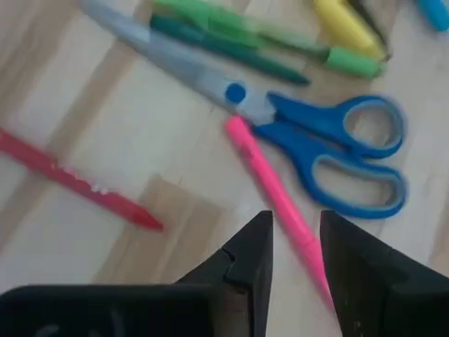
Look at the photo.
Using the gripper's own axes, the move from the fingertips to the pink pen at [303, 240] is 0.008 metres to the right, 0.035 metres down and 0.040 metres forward.
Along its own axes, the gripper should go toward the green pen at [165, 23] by 0.060 metres to the left and 0.070 metres up.
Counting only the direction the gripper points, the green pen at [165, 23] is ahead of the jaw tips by 0.064 metres.
